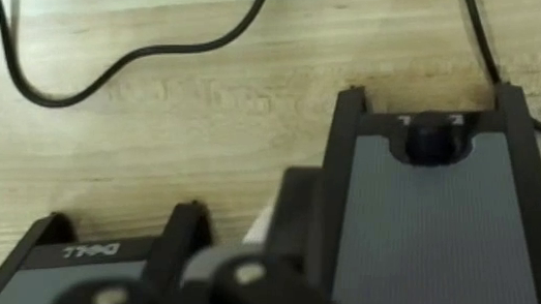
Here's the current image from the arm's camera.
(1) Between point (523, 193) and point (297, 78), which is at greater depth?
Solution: point (297, 78)
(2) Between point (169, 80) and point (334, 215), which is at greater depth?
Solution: point (169, 80)
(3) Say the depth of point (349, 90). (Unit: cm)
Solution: 26.4
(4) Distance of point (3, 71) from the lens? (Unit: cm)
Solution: 30.1
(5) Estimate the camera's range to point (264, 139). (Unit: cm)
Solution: 29.1
